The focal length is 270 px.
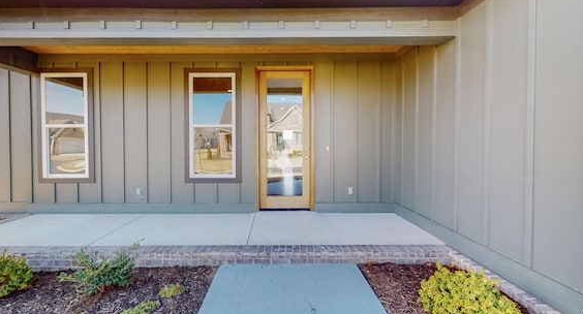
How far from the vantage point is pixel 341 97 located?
14.7ft

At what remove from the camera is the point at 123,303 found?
2110 millimetres

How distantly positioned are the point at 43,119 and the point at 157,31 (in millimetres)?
3133

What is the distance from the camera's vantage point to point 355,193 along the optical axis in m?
4.51

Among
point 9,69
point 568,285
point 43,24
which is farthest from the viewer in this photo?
point 9,69

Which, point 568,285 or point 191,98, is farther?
point 191,98

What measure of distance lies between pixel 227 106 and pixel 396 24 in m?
2.70

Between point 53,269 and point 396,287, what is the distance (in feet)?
11.1

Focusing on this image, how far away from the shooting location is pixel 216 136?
444 cm

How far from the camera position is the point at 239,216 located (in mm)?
4197

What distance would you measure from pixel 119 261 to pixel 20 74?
13.6 feet

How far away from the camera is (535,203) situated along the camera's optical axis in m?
2.15

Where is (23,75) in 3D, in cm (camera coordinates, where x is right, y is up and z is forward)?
(-440, 133, 420)

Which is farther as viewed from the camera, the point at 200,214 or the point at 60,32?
the point at 200,214

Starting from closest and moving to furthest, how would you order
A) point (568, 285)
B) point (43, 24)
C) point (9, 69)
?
point (568, 285) < point (43, 24) < point (9, 69)

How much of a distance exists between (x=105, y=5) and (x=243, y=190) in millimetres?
2955

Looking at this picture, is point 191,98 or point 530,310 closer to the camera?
point 530,310

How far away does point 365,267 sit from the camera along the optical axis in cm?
278

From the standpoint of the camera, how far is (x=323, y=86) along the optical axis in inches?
175

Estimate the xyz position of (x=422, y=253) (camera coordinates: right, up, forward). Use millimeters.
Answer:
(1362, -1012, 2895)

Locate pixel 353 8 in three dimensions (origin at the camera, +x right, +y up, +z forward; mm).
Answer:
(632, 1549, 2845)

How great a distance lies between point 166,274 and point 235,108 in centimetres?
267

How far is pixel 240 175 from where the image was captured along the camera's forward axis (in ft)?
14.5
